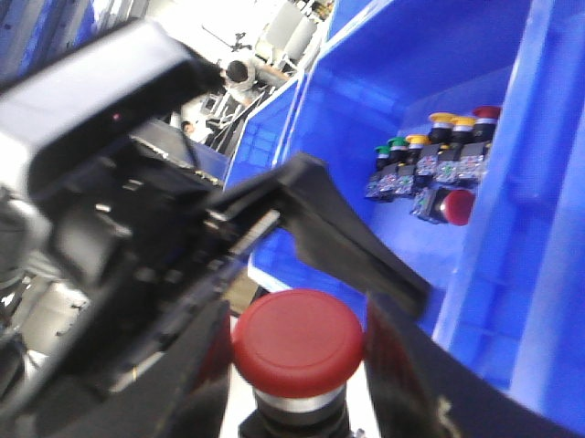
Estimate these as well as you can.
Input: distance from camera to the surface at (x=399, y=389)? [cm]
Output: It's about 8.6 centimetres away.
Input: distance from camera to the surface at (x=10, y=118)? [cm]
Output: It's about 13.4 centimetres away.
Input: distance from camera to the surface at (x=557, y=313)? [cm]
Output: It's about 16.3 centimetres away.
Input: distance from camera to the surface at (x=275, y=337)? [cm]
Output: It's about 11.5 centimetres away.
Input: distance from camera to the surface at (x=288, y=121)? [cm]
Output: It's about 65.6 centimetres away.
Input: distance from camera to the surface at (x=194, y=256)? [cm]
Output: It's about 17.1 centimetres away.
